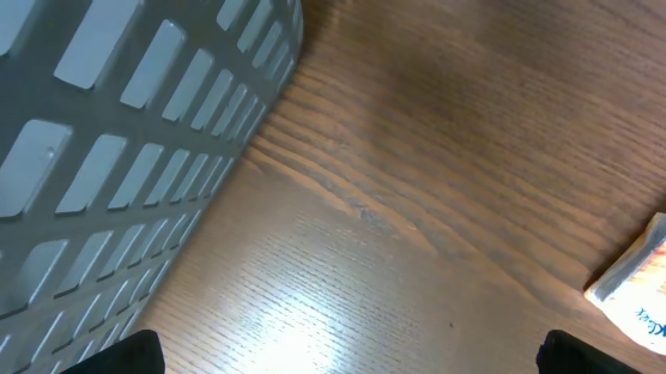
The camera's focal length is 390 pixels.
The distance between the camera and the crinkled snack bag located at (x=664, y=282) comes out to 9.2 inches.
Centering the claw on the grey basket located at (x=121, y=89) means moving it 2.6 inches left and 2.2 inches up.
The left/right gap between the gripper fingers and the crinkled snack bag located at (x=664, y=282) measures 7.6 inches right.
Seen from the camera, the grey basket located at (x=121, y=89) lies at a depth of 4.5 inches.
